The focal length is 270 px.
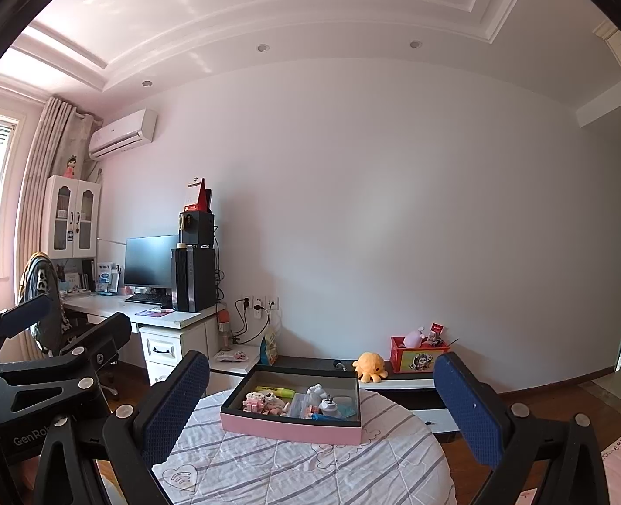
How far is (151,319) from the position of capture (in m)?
1.231

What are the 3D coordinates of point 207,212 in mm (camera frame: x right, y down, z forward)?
(-637, -257, 1573)

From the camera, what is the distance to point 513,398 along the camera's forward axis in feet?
4.552

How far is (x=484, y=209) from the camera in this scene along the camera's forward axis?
1532 mm

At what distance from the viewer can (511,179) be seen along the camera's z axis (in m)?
1.503

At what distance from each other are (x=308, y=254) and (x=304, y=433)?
129.3 cm

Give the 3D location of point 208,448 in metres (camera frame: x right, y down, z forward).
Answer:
(-0.195, 0.355, 0.374)

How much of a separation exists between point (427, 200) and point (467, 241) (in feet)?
1.228

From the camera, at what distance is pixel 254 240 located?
1.721 m

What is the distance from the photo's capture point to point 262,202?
5.663 feet

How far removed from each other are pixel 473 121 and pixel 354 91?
0.906 metres

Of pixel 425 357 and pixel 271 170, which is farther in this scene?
pixel 271 170

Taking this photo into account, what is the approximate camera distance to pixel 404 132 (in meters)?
1.623

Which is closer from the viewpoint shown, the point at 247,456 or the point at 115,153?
the point at 247,456

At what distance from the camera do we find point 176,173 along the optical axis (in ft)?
6.021

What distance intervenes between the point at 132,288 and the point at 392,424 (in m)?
2.118

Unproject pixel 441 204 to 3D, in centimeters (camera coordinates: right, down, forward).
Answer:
(83.6, -32.2, 157.7)

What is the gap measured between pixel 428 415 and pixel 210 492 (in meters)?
1.301

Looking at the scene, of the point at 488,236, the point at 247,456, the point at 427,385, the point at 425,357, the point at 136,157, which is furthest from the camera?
the point at 136,157

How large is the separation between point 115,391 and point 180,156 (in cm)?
185.8

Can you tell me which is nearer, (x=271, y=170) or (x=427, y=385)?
(x=427, y=385)

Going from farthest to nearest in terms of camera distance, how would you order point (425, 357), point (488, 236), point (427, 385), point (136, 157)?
point (136, 157) → point (488, 236) → point (425, 357) → point (427, 385)

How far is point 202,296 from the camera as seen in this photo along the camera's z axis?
1.496 meters
